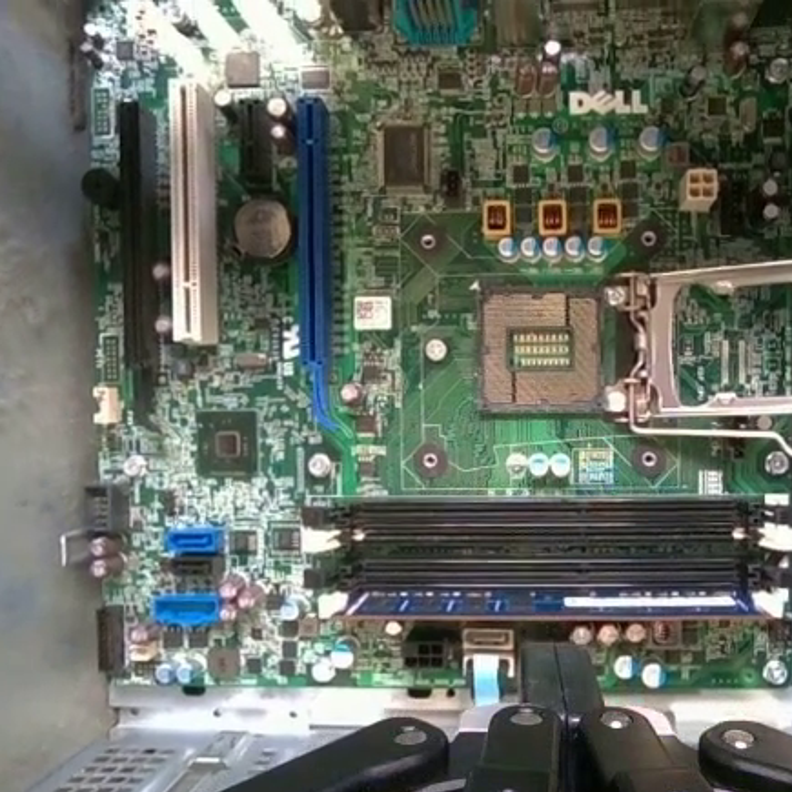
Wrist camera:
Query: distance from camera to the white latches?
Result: approximately 23.0 cm
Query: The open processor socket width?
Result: approximately 4.0 cm
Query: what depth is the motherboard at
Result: approximately 24.8 cm
